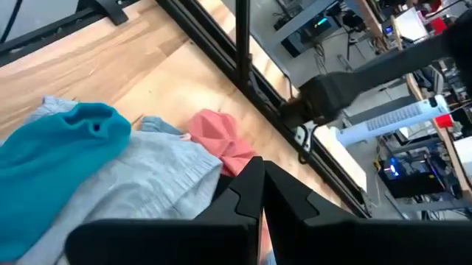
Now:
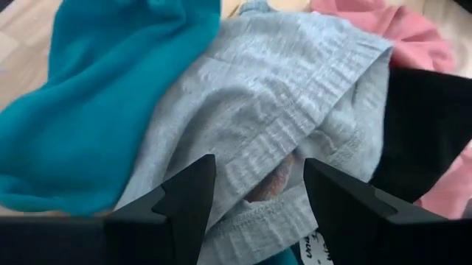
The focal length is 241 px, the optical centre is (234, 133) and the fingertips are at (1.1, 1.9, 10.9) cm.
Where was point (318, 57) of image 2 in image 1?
[180, 167]
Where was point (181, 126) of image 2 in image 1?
[95, 200]
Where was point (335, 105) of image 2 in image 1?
[183, 195]
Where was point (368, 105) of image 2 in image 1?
[203, 195]
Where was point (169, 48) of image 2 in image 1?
[92, 154]
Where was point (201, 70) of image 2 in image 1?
[113, 168]
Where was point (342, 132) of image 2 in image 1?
[186, 210]
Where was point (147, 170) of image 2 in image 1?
[64, 225]
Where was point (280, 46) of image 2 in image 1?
[160, 159]
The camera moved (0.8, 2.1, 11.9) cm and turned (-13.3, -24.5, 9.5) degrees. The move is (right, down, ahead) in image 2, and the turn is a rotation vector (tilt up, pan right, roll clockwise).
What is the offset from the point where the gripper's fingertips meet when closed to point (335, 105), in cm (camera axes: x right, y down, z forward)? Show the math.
Match in image 1: (183, 195)
Lens distortion: small
Corrected for the turn = (183, 195) rotated by (13.3, 24.5, -9.5) degrees = (294, 136)
Parallax in x = 294 - 335 = -41 px
Pixels from centre = 294 - 234 = 60 px
Depth = (focal length × move right - pixels from centre × move ahead) / parallax = (241 × 0.8 - 60 × 11.9) / (-41) = (192.8 - 714) / (-41) = -521.2 / (-41) = 12.7 cm
Right of the camera = (x - centre x) × depth / focal length = (335 - 234) × 12.7 / 241 = 5.3 cm
Down from the camera = (y - centre y) × depth / focal length = (105 - 133) × 12.7 / 241 = -1.5 cm
From the fingertips = (right, down, depth) - fingertips = (5.3, -1.5, 12.7) - (1.1, 1.9, 10.9) = (4.2, -3.4, 1.8) cm
Between the fingers? no
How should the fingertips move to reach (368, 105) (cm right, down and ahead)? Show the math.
Match in image 1: (203, 195)
Lens distortion: small
Corrected for the turn = (203, 195) rotated by (13.3, 24.5, -9.5) degrees = (314, 134)
Parallax in x = 314 - 368 = -54 px
Pixels from centre = 314 - 234 = 80 px
Depth = (focal length × move right - pixels from centre × move ahead) / parallax = (241 × 0.8 - 80 × 11.9) / (-54) = (192.8 - 952) / (-54) = -759.2 / (-54) = 14.1 cm
Right of the camera = (x - centre x) × depth / focal length = (368 - 234) × 14.1 / 241 = 7.8 cm
Down from the camera = (y - centre y) × depth / focal length = (105 - 133) × 14.1 / 241 = -1.6 cm
From the fingertips = (right, down, depth) - fingertips = (7.8, -1.6, 14.1) - (1.1, 1.9, 10.9) = (6.7, -3.5, 3.2) cm
Between the fingers? no
